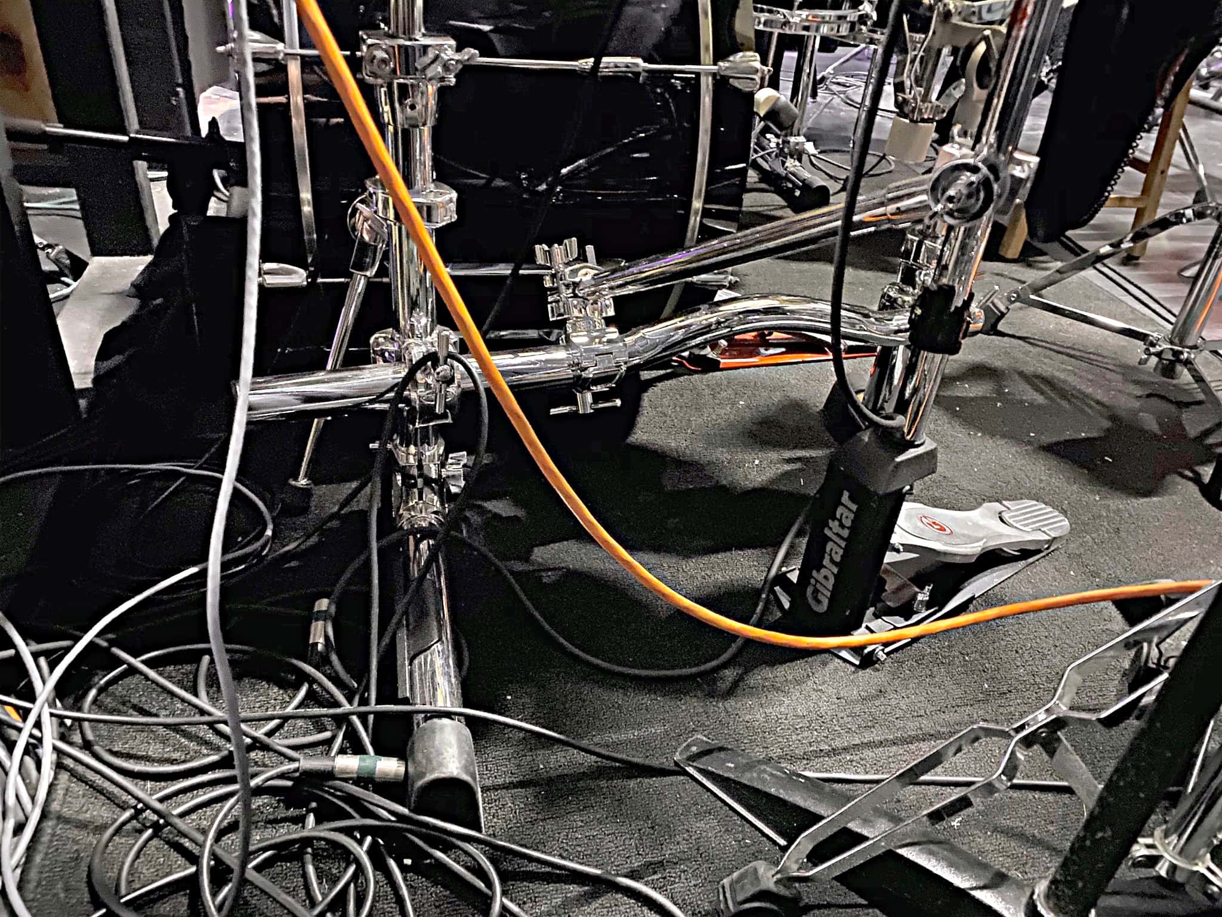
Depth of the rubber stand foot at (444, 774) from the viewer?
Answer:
Around 1.01 meters.
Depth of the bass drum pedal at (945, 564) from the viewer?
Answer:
Around 1.37 meters.
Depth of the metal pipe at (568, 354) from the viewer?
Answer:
Around 1.25 meters.
